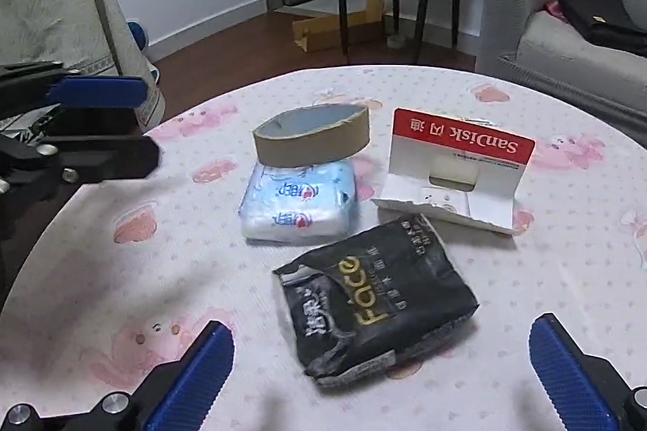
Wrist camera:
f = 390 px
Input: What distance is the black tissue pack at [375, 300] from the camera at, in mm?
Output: Depth: 147 millimeters.
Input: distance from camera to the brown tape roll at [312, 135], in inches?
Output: That's 7.7 inches.
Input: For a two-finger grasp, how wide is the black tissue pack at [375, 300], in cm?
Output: It's about 7.0 centimeters across.
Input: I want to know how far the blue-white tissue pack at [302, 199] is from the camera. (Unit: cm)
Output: Roughly 19.1 centimeters from the viewpoint.
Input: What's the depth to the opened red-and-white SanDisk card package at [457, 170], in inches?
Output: Its depth is about 8.4 inches.
